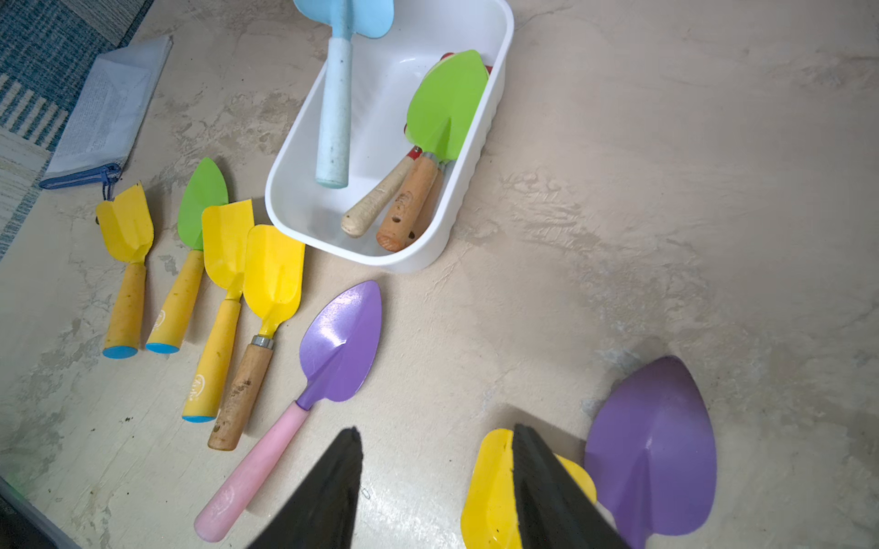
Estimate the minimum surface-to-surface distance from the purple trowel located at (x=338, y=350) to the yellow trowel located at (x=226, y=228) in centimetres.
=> 4.5
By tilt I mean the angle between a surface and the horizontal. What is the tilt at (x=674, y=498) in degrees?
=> 15
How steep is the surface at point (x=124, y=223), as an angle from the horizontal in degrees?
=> 12
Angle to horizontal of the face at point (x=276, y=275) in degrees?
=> 12
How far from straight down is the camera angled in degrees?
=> 21
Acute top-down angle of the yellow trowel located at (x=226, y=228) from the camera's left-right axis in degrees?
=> 86
